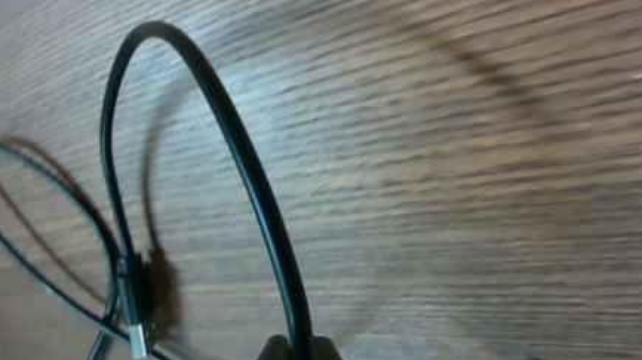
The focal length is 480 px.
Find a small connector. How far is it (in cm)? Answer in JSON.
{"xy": [137, 301], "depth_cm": 16.1}
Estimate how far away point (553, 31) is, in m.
0.097
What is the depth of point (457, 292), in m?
0.117
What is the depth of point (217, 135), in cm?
14.1
